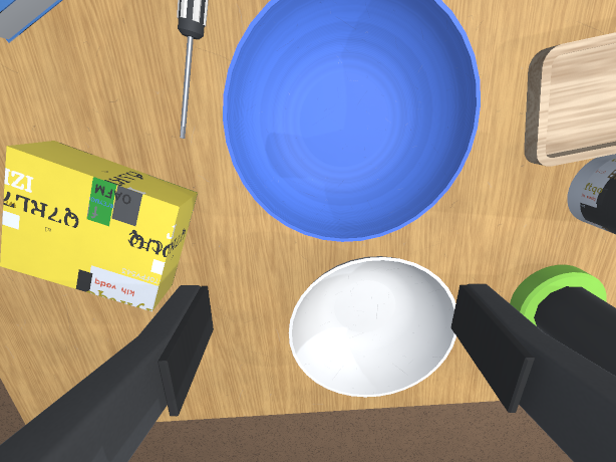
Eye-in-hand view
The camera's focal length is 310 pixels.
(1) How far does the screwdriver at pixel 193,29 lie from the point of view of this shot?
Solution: 23.0 cm
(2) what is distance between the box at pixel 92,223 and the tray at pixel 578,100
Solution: 42.1 cm
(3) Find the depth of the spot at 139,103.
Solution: 26.5 cm
